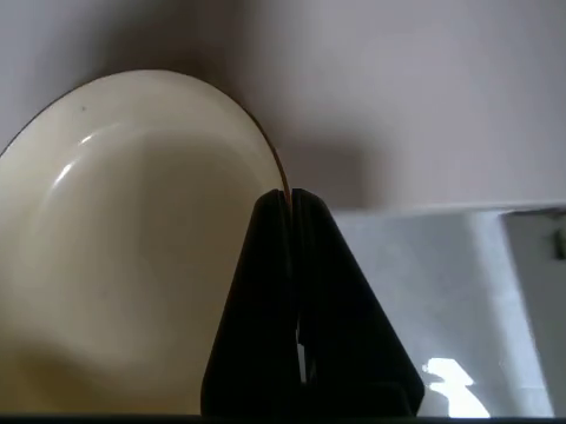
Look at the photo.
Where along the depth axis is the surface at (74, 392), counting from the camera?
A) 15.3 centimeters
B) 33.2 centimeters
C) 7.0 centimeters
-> A)
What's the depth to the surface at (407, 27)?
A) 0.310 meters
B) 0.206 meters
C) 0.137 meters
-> B)
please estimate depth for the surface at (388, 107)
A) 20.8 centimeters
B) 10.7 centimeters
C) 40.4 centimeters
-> A)
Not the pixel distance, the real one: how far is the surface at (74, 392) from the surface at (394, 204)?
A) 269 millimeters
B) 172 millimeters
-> B)
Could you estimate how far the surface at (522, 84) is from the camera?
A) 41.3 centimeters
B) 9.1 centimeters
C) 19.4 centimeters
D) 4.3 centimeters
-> C)
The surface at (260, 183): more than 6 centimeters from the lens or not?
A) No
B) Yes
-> B)
